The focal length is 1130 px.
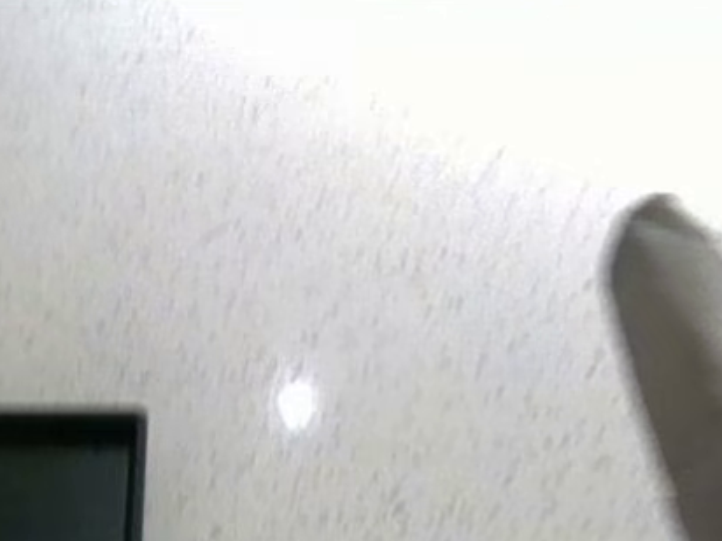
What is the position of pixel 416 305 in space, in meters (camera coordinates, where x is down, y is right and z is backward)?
(0.015, 0.020, -0.452)

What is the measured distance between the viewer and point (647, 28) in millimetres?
613

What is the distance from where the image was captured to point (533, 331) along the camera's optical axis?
1.477 feet

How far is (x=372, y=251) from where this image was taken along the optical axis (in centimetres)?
47.2

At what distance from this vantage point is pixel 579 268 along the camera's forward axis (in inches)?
18.78

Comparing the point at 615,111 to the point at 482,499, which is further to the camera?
the point at 615,111

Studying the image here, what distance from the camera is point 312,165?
1.662 feet

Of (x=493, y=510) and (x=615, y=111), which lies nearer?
(x=493, y=510)

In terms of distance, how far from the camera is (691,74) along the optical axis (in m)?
0.59

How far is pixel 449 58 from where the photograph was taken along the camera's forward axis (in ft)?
1.89

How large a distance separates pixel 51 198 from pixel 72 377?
100mm

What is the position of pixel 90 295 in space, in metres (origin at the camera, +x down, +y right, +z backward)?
(0.010, -0.108, -0.435)

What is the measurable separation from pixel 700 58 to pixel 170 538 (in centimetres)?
38.0

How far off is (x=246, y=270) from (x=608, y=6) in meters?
0.28

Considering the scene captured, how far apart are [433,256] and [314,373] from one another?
0.270 ft

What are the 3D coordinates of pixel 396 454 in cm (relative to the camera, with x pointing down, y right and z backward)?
(6.6, 1.1, -40.1)

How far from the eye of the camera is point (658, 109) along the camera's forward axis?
563mm

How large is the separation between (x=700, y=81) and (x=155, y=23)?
0.887 ft

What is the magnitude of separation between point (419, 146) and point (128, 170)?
0.13m

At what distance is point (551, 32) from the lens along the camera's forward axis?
0.60 meters
